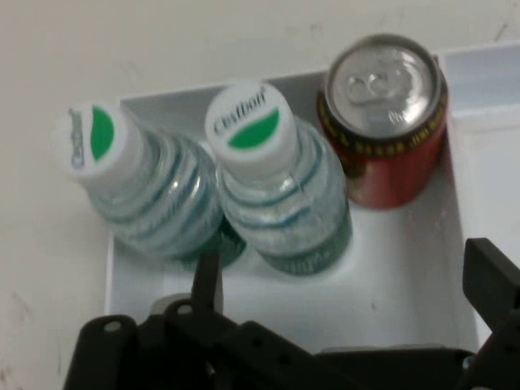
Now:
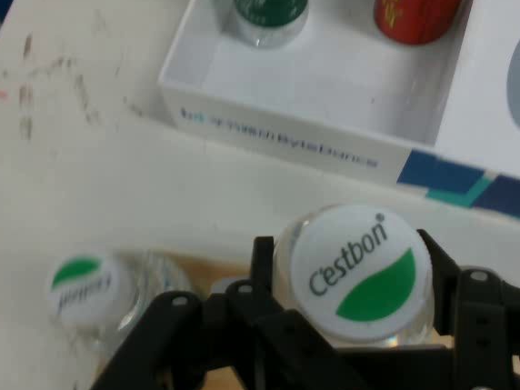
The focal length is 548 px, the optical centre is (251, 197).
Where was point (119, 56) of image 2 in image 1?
[56, 344]
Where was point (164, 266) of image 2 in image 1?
out of view
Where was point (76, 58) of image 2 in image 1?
[8, 365]
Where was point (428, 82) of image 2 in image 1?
[433, 247]
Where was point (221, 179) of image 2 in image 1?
out of view
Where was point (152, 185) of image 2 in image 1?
out of view
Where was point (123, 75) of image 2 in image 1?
[68, 367]
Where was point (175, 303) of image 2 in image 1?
on the gripper
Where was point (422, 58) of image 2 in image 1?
[412, 218]
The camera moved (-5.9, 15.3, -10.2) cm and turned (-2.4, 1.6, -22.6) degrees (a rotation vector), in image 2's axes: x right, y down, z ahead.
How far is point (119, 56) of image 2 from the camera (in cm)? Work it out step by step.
Match in image 1: (56, 344)
Lens distortion: small
Corrected for the turn = (56, 344) rotated by (2.4, -1.6, 22.6) degrees = (3, 233)
Disparity in y = 233 - 56 = 177 px
Pixels from centre = 233 - 197 = 36 px
Depth = (focal length * move down - pixels from centre * move ahead) / disparity = (548 * 15.3 - 36 * (-10.2)) / 177 = (8384.4 - (-367.2)) / 177 = 8751.6 / 177 = 49.4 cm
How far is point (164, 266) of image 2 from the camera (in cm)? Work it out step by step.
Match in image 1: out of view, so can't triangulate
Depth by eye ~ 28.7 cm
